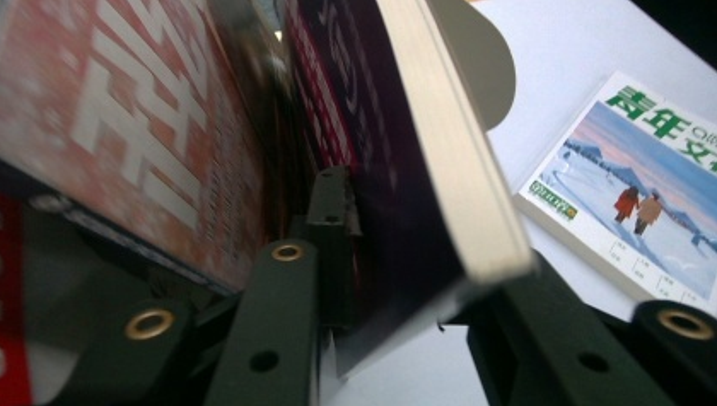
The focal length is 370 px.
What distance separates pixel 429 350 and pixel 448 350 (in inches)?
0.59

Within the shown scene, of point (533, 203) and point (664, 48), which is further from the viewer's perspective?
point (664, 48)

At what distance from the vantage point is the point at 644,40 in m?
0.53

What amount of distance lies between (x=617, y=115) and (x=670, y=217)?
13.0 cm

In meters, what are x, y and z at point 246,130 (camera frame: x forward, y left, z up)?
(0.158, 0.048, 0.031)

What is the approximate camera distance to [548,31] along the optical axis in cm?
50.5

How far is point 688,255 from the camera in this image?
340 millimetres

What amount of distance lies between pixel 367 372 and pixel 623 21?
2.011ft

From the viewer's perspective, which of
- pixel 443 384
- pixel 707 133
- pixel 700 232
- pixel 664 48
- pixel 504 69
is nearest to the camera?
pixel 504 69

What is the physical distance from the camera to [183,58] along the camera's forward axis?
109mm

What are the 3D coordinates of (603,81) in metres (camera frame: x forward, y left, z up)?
(0.470, -0.312, 0.156)

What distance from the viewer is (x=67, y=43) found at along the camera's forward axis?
63mm

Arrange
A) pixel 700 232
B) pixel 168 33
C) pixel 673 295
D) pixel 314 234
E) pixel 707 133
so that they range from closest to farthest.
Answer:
pixel 314 234 → pixel 168 33 → pixel 673 295 → pixel 700 232 → pixel 707 133

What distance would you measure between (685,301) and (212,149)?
0.40m

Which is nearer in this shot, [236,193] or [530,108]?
[236,193]

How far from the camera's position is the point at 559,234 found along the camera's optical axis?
1.127ft

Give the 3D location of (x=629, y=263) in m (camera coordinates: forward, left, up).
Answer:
(0.326, -0.239, -0.054)

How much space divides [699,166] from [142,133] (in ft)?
1.71

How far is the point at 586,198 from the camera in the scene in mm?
355

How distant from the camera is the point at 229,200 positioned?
12.2 cm

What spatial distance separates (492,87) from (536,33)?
1.152 ft

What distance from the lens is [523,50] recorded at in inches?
18.78
